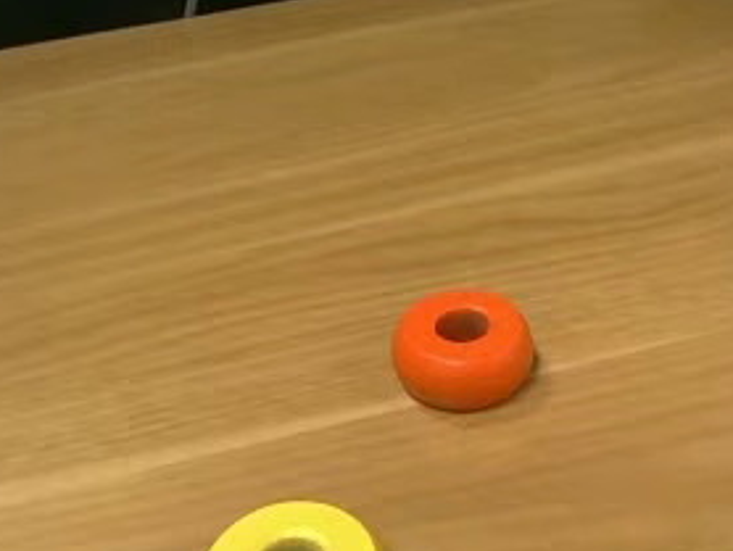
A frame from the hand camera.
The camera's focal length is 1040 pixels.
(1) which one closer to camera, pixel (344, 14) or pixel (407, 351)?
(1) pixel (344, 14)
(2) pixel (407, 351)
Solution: (2) pixel (407, 351)
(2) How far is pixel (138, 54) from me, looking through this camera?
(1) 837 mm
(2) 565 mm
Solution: (2) 565 mm
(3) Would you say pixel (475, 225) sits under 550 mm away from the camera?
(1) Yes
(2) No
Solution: (1) Yes
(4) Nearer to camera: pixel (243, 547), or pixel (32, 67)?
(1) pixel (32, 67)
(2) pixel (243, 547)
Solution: (2) pixel (243, 547)
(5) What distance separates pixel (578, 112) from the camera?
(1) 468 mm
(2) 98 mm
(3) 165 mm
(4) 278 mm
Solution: (1) 468 mm
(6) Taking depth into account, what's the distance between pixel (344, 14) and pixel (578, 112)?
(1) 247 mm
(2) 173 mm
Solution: (2) 173 mm
